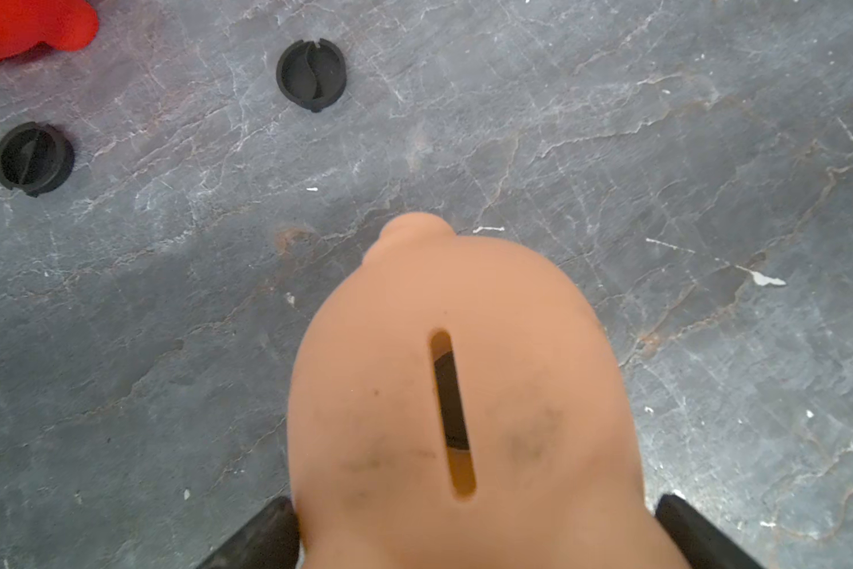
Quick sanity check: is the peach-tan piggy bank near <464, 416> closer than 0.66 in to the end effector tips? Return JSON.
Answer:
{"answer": false}
